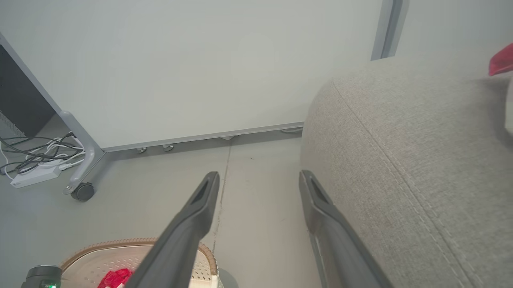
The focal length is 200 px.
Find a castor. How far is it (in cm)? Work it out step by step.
Location: (82, 193)
Opposite edges: (77, 199), (91, 183)
Size in pixels = sqrt((91 - 77)**2 + (199 - 183)**2) = 21 px
Actual size ~ 6.6 cm
Distance from the camera = focal length * actual size / size in pixels = 200 * 6.6 / 21 = 62.9 cm
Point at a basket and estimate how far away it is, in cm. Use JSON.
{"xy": [120, 245], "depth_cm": 35.3}
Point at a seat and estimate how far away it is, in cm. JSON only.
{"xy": [401, 160], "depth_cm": 15.8}
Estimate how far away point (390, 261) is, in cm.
13.8
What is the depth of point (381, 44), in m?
0.529
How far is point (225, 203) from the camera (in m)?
0.570
